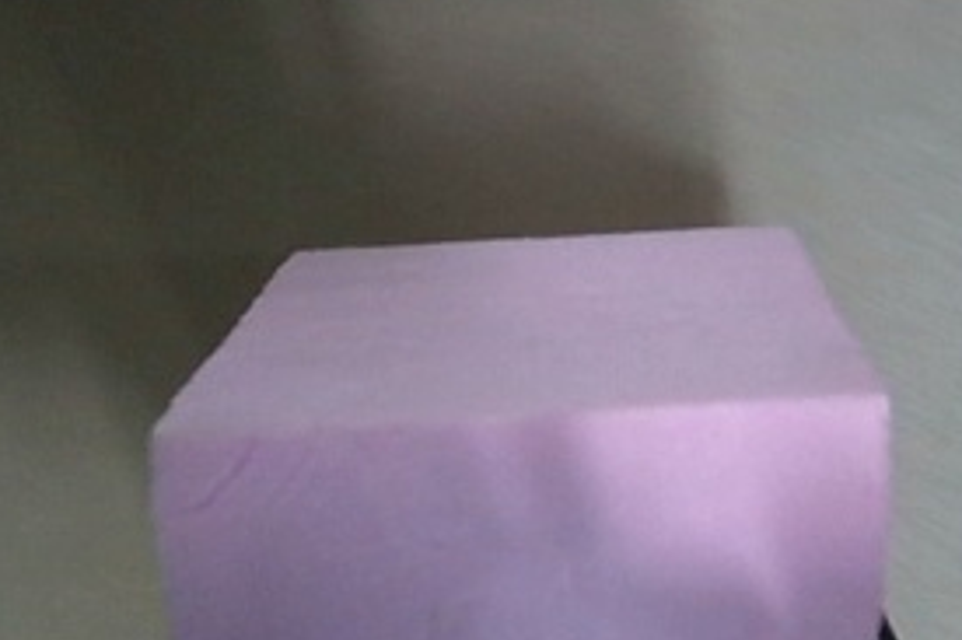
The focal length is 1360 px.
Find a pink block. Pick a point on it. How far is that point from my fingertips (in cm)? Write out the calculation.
Where the fingertips would meet: pixel (555, 613), depth ≈ 16.4 cm
Pink block: pixel (522, 515), depth ≈ 10.9 cm
Forward = object depth − fingertip depth = 10.9 − 16.4 = -5.5 cm
Right of the fingertips ≈ 0.1 cm
Down from the fingertips ≈ -2.8 cm
Straight-line distance = √(forward² + right² + down²) = √((-5.5)² + 0.1² + (-2.8)²) = 6.2 cm
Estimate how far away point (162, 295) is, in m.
0.182
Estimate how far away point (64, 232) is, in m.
0.180
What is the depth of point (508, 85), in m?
0.182
